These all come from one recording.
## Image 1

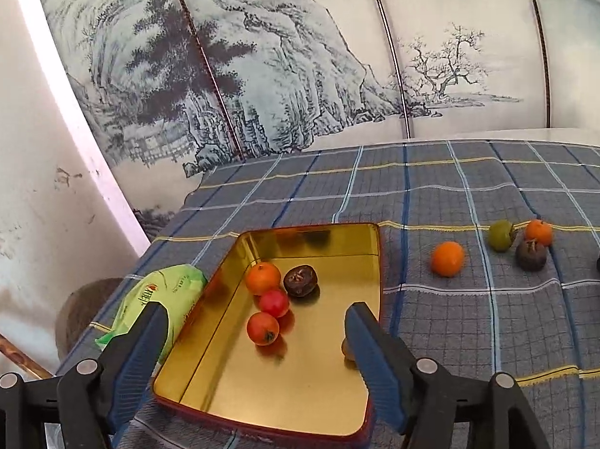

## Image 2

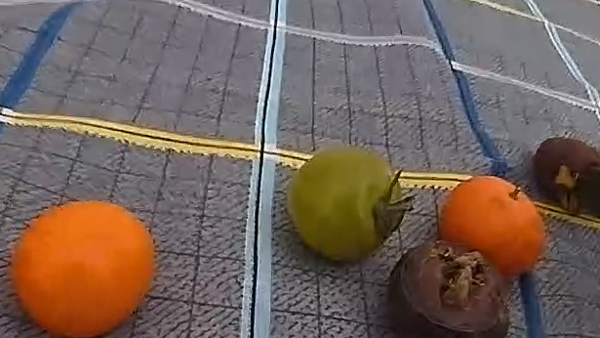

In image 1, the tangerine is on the right.
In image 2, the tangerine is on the left.
